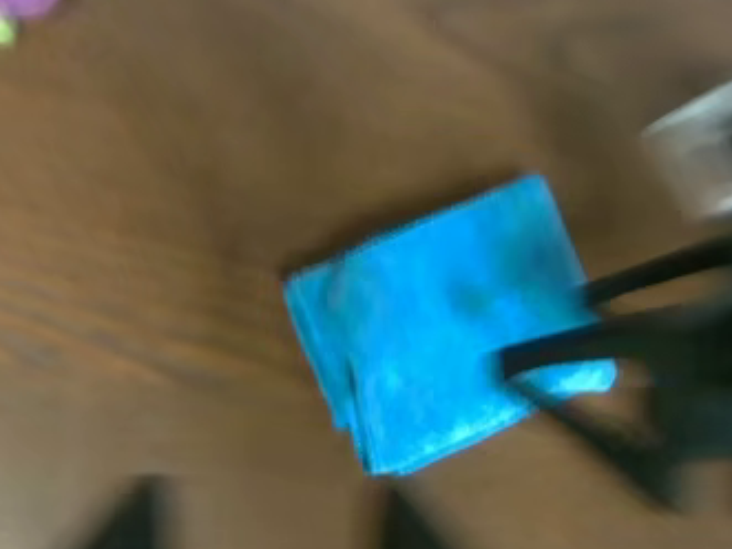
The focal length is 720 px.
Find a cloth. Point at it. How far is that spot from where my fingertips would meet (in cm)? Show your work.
Where the fingertips would meet: at (254, 510), depth: about 9.5 cm
Cloth: at (461, 286), depth: about 36.0 cm
Ahead = object depth - fingertip depth = 36.0 - 9.5 = 26.5 cm
Right of the fingertips: about 10.1 cm
Down from the fingertips: about -1.8 cm
Total distance = sqrt(ahead^2 + right^2 + down^2) = sqrt(26.5^2 + 10.1^2 + (-1.8)^2) = 28.4 cm
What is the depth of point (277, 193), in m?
0.40
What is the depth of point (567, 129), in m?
0.46
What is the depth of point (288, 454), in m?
0.36
